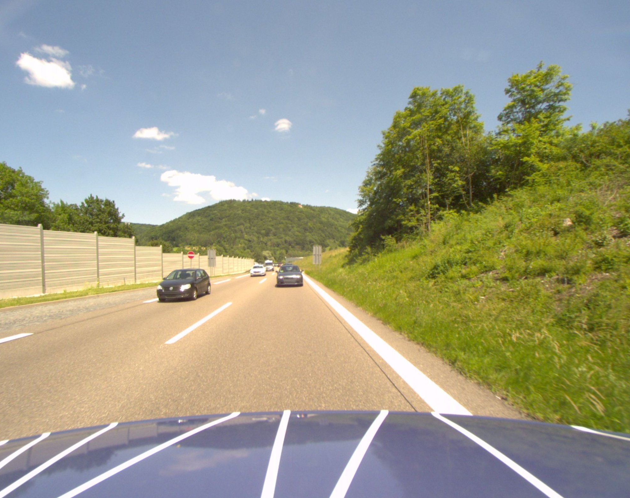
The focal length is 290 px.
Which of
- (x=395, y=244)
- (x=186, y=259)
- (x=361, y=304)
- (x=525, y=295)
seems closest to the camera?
(x=525, y=295)

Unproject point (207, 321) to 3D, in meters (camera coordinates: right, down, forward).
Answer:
(-3.32, 2.19, 8.36)

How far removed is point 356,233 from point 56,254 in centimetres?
3756

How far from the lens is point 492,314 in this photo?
6.94 m

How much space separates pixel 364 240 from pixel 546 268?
82.3ft

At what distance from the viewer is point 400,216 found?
1049 inches

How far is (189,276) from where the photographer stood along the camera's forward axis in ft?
48.9

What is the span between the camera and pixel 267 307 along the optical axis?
10.7 meters

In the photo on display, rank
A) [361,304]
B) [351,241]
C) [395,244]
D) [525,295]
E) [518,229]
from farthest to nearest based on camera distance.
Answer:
[351,241]
[395,244]
[518,229]
[361,304]
[525,295]

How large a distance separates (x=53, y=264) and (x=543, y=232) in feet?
83.4

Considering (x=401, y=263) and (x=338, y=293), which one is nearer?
(x=338, y=293)

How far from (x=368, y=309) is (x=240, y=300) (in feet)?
21.0

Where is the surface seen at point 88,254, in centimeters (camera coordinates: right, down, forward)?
(-1596, 39, 1869)

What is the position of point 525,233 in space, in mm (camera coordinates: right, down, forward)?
(8930, -610, 13484)

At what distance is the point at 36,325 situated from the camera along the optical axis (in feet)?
26.5

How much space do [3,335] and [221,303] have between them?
6.71 metres

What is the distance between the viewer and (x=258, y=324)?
25.0 feet

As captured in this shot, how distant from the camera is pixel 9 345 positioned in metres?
5.85

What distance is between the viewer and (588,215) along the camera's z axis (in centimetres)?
1126

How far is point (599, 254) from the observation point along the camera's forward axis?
819 centimetres

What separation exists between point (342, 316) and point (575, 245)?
25.1 ft

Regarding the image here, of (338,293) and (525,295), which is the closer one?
(525,295)

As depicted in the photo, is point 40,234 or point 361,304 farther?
point 40,234
